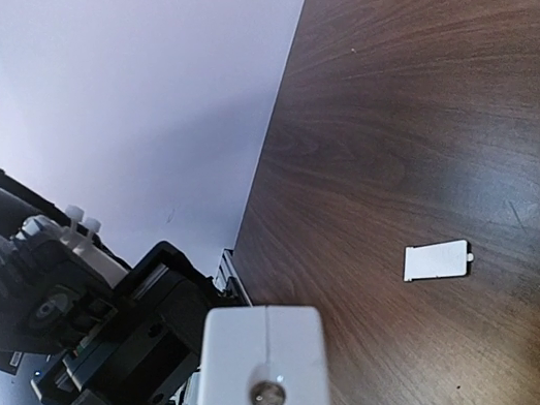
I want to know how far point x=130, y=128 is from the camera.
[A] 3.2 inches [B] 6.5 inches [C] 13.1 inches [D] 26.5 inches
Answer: [D] 26.5 inches
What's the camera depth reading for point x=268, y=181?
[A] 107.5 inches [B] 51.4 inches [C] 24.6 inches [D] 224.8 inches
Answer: [C] 24.6 inches
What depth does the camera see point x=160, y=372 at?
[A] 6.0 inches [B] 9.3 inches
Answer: [A] 6.0 inches
